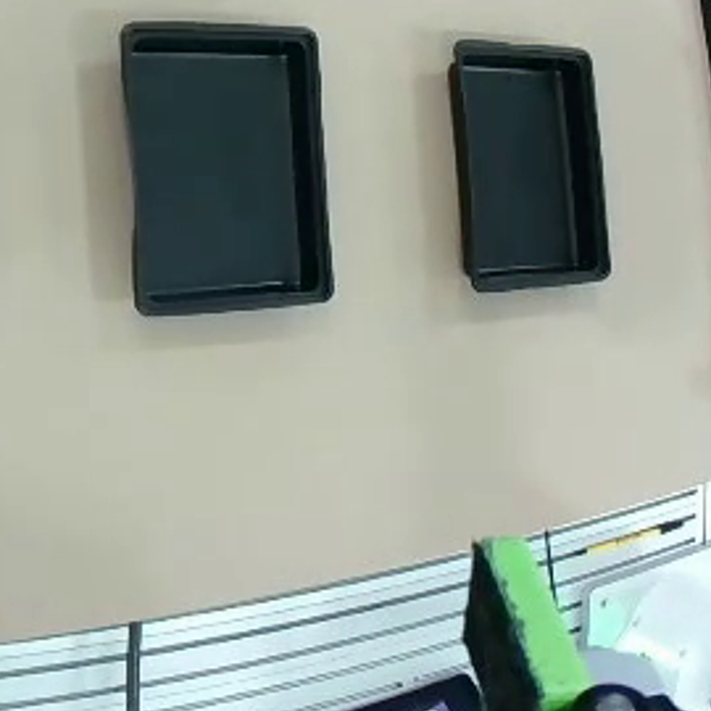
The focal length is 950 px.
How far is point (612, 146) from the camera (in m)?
0.77
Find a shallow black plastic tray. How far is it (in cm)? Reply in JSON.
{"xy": [225, 96], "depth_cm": 64.6}
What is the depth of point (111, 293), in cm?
61.9
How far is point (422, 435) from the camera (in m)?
0.70
